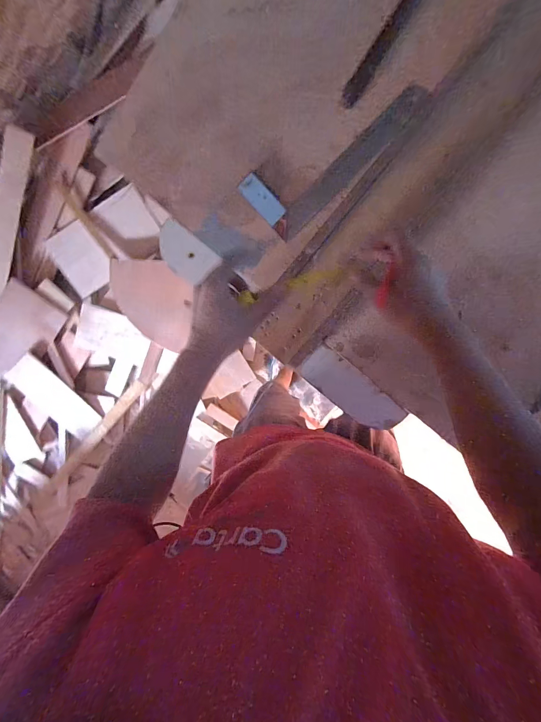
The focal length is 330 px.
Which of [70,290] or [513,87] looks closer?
[513,87]

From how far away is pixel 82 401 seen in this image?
1.493 meters

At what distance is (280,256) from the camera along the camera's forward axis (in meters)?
0.557

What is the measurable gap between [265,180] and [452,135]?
295 millimetres

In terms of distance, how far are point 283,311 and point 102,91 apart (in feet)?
4.814

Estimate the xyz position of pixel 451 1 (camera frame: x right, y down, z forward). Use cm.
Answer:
(26.3, -52.2, 47.4)

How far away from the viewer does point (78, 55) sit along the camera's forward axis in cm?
122.8

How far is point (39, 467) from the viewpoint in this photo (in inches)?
61.97

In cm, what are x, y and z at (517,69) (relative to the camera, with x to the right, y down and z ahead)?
(35.5, -41.8, 46.8)

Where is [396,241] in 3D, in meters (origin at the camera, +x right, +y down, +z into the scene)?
(0.207, -0.196, 0.536)

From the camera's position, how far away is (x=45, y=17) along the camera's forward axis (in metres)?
1.093

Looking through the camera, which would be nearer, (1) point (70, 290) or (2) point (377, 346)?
(2) point (377, 346)

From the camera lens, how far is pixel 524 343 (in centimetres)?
52.8

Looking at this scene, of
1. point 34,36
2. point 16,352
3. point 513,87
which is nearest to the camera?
point 513,87

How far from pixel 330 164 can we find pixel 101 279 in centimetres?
114.7

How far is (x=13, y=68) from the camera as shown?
110.7 cm

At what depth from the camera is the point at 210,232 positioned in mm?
568

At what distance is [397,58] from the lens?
507mm

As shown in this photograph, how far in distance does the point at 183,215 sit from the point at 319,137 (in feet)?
0.858

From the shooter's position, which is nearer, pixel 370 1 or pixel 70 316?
pixel 370 1

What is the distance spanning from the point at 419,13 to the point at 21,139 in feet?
4.340

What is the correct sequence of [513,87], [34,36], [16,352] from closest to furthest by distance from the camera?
[513,87], [34,36], [16,352]

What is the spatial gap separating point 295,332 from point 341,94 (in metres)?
0.386
